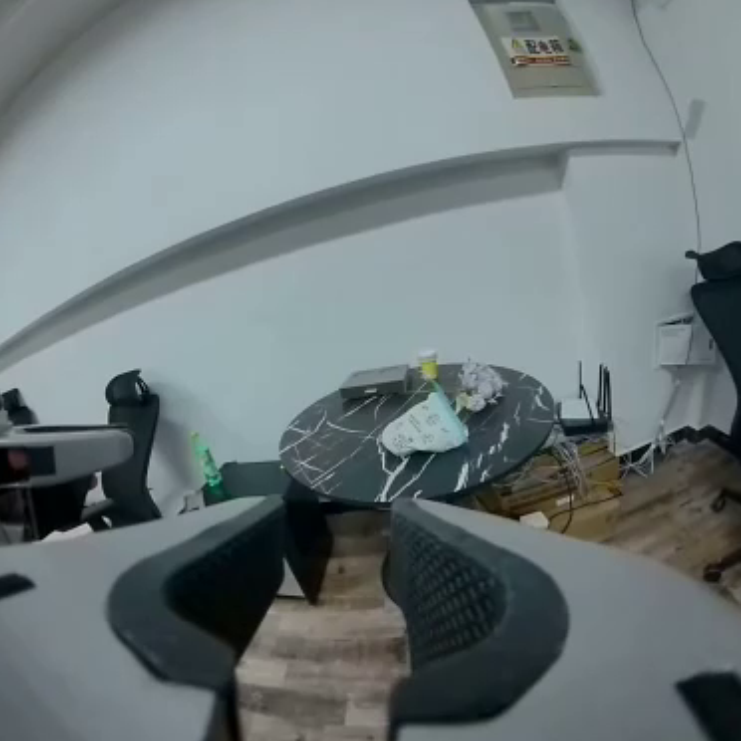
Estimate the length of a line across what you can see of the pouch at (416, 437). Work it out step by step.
Actual size: about 16.1 cm
Endpoints: (394, 453), (454, 413)
Apparent size = sqrt((454 - 394)^2 + (453 - 413)^2) = 72 px
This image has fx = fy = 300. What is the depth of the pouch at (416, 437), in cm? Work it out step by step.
Depth = focal length * actual size / apparent size = 300 * 16.1 / 72 = 67.1 cm
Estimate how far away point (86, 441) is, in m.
0.164
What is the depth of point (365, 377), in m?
1.126
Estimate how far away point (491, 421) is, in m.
0.691
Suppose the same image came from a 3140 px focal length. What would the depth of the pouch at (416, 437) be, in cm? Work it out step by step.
Depth = focal length * actual size / apparent size = 3140 * 16.1 / 72 = 702.1 cm
